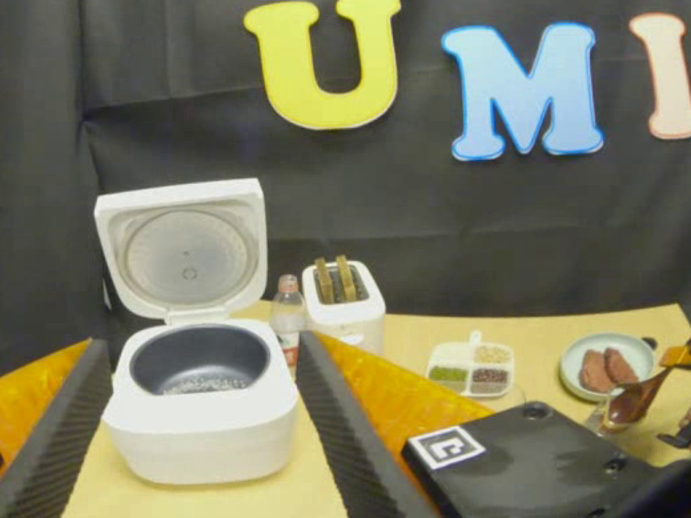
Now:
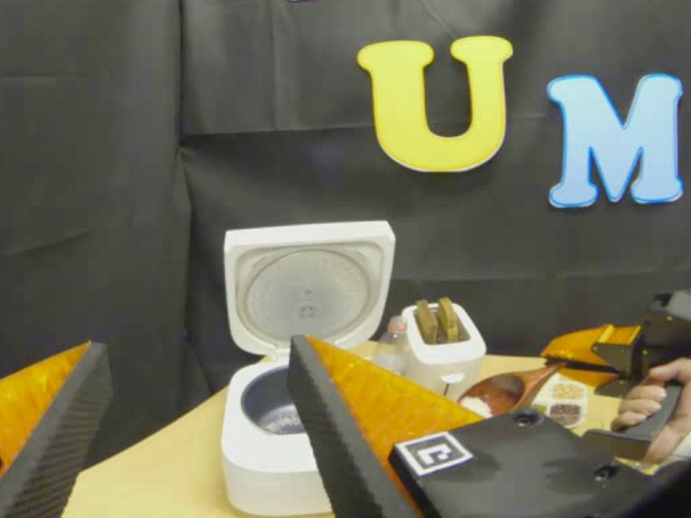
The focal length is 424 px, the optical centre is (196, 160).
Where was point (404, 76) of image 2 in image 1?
[290, 36]
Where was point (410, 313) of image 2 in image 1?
[310, 273]
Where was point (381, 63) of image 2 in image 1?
[267, 25]
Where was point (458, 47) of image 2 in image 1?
[343, 4]
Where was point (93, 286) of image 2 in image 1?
[8, 263]
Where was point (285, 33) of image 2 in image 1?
[177, 4]
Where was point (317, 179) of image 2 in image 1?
[213, 144]
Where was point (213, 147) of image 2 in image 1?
[114, 118]
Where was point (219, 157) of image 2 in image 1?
[118, 128]
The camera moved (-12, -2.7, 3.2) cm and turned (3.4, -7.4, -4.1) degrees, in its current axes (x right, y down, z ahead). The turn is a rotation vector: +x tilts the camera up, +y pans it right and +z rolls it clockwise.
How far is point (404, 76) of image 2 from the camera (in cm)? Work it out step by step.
Same point in image 1: (290, 36)
Lens distortion: too large to triangulate
Depth: about 88.1 cm
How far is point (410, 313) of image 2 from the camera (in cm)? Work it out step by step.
Same point in image 1: (310, 273)
Lens distortion: too large to triangulate
Depth: about 71.6 cm
